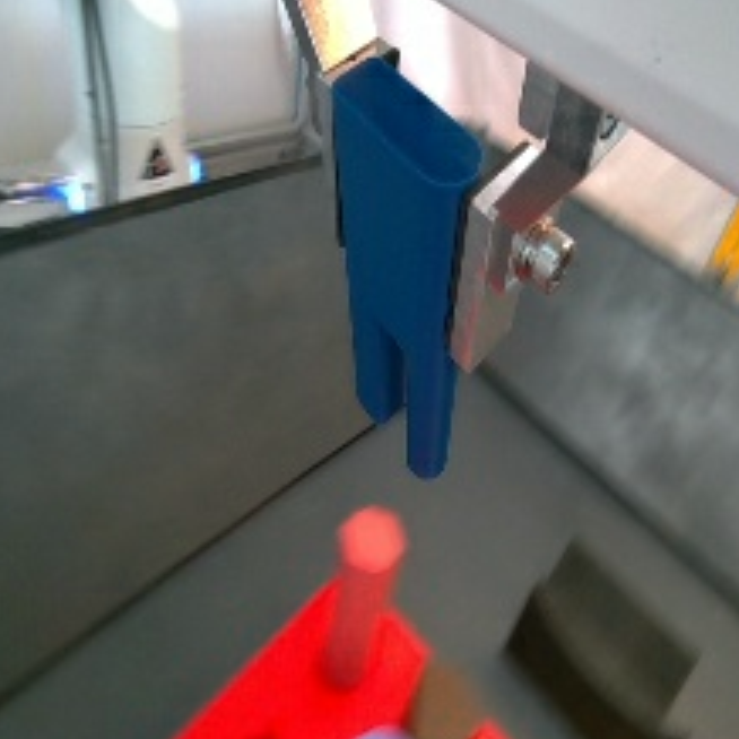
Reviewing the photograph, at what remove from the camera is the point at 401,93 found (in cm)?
12.0

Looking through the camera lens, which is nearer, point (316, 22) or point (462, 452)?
point (316, 22)

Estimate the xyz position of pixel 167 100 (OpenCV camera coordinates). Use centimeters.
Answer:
(-21.8, -21.8, 57.8)

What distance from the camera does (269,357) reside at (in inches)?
19.35

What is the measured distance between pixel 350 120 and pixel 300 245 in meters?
0.408

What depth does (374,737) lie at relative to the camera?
0.231 m

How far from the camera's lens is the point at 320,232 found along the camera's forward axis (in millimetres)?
537

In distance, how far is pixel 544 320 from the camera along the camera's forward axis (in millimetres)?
642

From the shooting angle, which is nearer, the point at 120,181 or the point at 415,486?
the point at 415,486

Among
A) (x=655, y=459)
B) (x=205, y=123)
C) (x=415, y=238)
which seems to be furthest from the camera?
(x=205, y=123)

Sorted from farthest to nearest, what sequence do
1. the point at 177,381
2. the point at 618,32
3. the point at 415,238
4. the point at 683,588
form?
1. the point at 683,588
2. the point at 177,381
3. the point at 415,238
4. the point at 618,32

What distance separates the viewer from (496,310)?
12.3cm

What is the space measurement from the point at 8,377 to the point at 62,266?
2.75 inches

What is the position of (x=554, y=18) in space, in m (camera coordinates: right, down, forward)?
(0.025, -0.036, 0.072)

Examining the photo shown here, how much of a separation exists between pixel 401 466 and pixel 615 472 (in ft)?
0.782

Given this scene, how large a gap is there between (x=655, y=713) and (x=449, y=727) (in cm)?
23.7

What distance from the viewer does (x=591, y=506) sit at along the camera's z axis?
561 millimetres

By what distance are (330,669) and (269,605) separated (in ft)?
0.340

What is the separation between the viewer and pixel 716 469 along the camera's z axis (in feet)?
1.767

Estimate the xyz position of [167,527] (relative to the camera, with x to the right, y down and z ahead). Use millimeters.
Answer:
(-160, 94, 423)

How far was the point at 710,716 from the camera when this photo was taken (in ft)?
1.423

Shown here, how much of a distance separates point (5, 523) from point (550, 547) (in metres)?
0.455

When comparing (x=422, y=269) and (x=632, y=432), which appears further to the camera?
(x=632, y=432)
